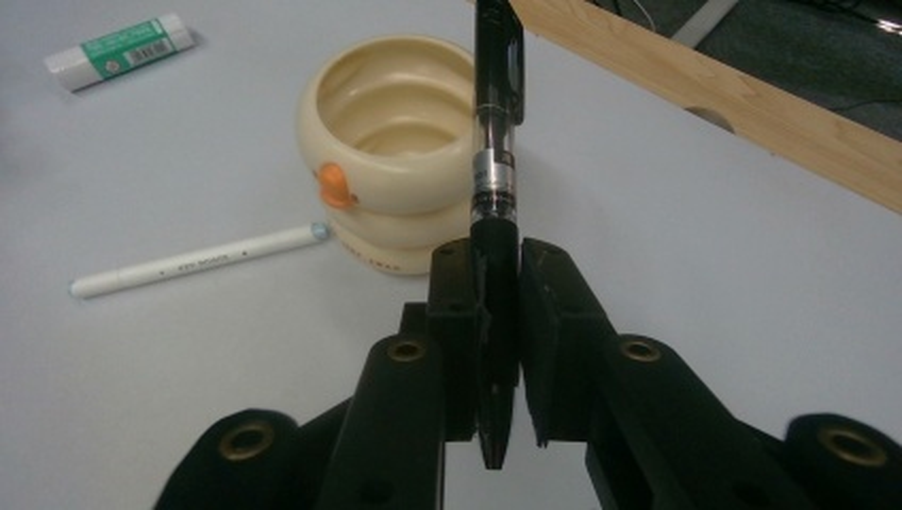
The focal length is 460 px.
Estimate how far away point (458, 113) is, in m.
0.264
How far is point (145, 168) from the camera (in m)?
0.312
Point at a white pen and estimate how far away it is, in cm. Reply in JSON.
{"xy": [145, 273], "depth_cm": 26.4}
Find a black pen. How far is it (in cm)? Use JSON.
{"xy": [492, 232], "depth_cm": 10.3}
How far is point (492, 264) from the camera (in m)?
0.099
